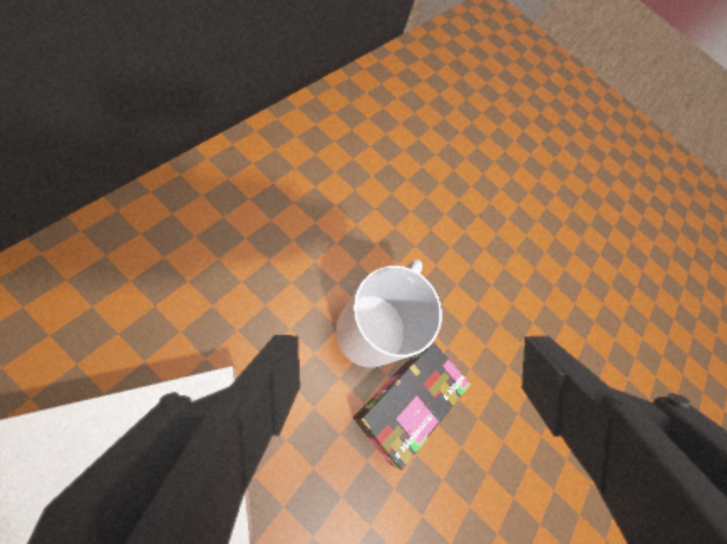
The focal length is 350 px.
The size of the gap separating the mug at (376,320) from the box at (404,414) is 11 millimeters.
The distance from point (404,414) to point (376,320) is 94 millimeters.
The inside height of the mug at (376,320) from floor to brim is 90 millimeters.
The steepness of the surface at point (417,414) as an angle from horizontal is 0 degrees.
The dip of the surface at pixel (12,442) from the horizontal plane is 0 degrees.
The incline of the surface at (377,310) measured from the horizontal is 1 degree.
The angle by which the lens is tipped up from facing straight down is 23 degrees.
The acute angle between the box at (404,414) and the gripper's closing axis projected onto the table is 44 degrees.
